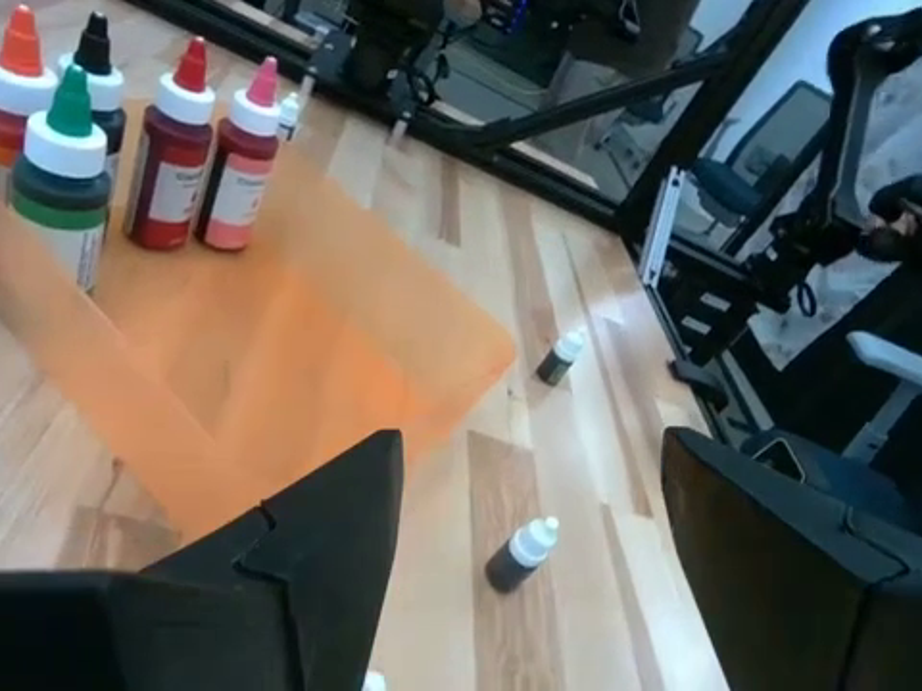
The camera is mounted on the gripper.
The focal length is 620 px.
What 3D move, in the hand's own frame, puts the fingertips on the orange-topped bottle at pixel (x=18, y=85)?
Answer: Left by 20.6 cm, up by 7.3 cm, forward by 18.5 cm
